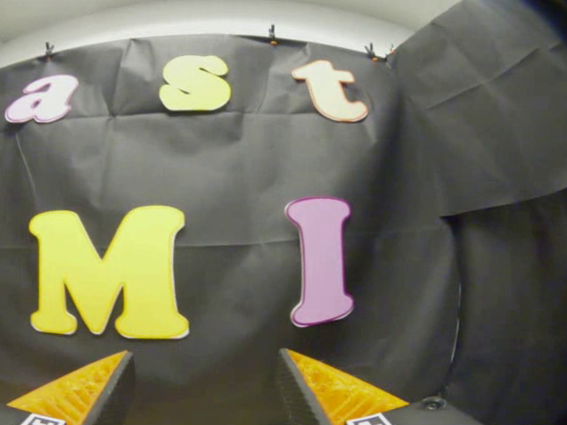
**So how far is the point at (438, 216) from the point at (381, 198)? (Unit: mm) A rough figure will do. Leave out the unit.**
225

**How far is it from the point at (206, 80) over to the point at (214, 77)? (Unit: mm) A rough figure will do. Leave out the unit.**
28

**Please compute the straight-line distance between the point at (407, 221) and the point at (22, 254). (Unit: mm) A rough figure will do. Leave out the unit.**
965

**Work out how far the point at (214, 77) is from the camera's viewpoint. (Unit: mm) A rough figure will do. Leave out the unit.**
733

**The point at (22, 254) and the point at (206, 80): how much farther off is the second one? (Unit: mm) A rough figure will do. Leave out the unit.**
312

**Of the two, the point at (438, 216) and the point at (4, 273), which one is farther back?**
point at (438, 216)

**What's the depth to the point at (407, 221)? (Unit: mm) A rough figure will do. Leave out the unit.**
757

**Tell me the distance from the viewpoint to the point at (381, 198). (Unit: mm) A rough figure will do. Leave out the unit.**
750

